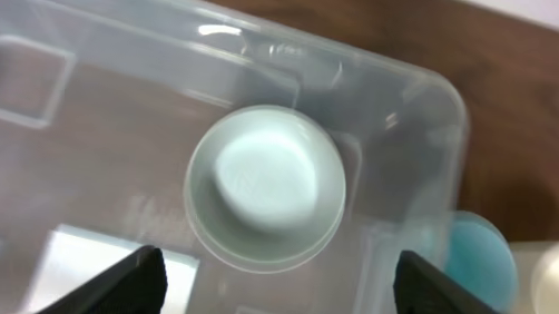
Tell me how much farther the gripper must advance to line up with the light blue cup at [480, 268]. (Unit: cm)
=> about 12.9 cm
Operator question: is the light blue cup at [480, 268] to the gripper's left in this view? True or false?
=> false
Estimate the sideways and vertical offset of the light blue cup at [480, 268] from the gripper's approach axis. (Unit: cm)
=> 14.9 cm right / 11.9 cm down
